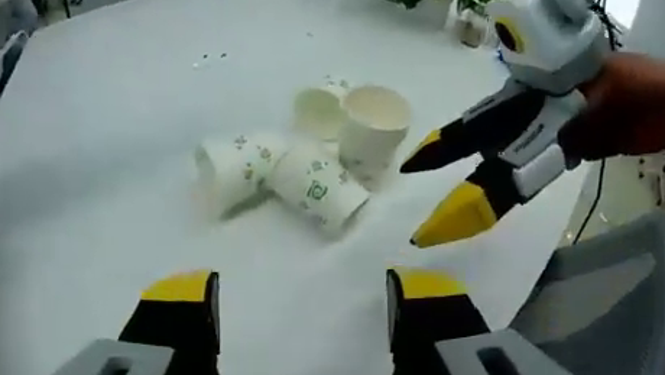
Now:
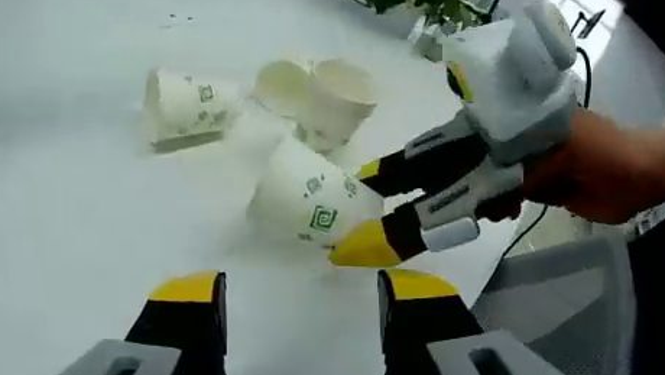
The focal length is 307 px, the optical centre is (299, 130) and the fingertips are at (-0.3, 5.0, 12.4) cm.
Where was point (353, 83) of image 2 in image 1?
[384, 109]
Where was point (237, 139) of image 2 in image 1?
[283, 174]
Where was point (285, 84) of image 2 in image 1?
[323, 108]
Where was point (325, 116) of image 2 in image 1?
[360, 142]
